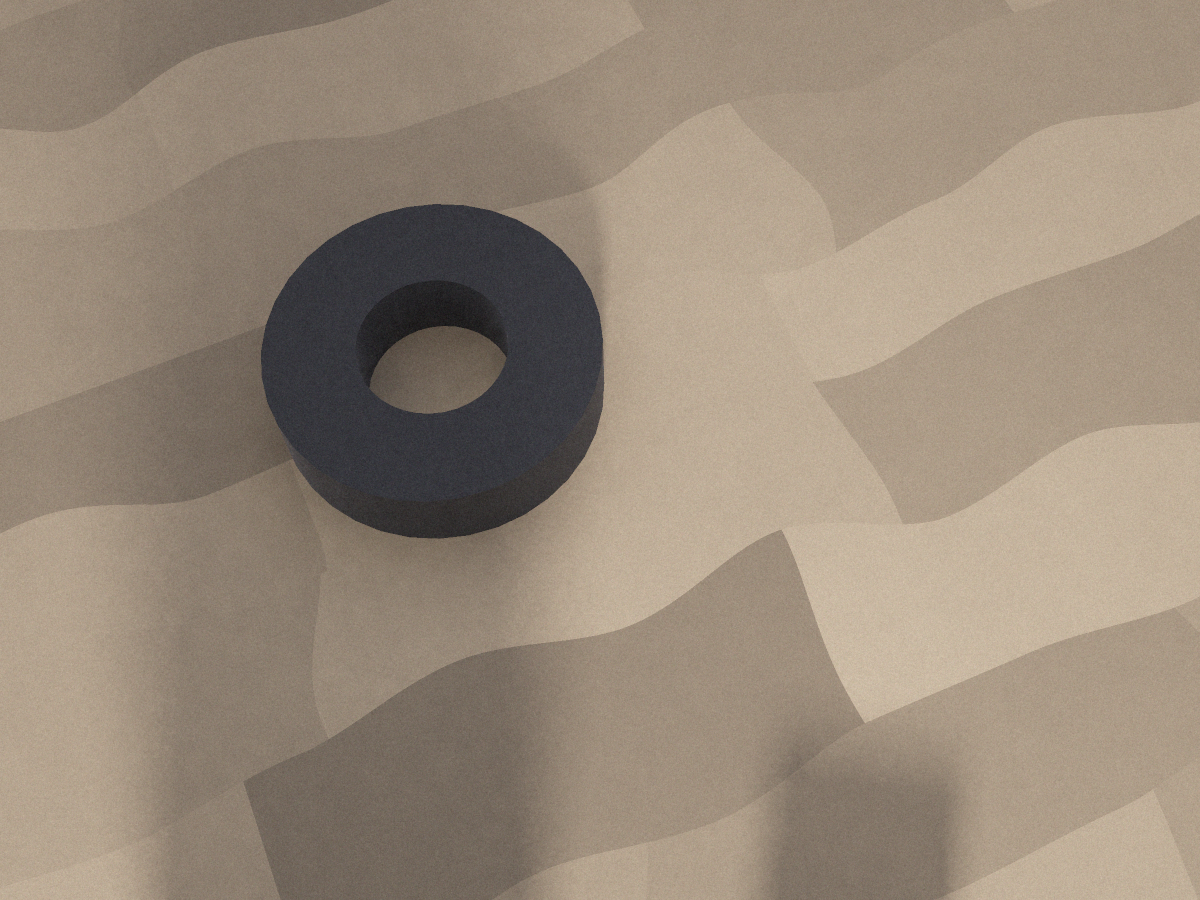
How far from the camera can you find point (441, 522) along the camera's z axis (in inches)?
12.29

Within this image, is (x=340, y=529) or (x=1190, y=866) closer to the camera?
(x=1190, y=866)

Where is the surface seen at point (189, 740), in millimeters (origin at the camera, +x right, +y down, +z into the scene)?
(-81, 57, 302)

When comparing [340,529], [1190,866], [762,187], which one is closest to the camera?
[1190,866]

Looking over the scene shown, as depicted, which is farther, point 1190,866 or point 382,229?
point 382,229

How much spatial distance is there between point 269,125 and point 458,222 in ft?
0.221

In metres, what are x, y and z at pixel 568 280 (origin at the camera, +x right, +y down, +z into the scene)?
(-0.007, -0.036, 0.325)

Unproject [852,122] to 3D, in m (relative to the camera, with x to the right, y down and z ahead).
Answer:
(0.060, -0.078, 0.365)

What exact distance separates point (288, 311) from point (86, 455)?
0.180 ft

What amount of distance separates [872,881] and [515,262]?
0.477ft

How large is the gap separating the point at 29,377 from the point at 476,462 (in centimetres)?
10.8

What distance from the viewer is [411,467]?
0.306m

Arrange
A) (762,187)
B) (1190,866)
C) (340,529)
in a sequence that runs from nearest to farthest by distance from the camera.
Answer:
(1190,866) → (340,529) → (762,187)

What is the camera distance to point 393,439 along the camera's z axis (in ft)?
1.013

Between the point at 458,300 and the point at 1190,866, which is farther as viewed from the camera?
the point at 458,300

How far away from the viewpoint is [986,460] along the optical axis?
1.068 ft

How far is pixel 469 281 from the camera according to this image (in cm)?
32.5

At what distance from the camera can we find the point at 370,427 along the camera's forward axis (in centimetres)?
31.0

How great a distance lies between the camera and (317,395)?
1.028 feet

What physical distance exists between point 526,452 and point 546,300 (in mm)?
36

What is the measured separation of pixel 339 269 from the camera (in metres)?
0.327

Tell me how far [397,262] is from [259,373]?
41 millimetres

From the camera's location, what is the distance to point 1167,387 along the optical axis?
1.091 ft
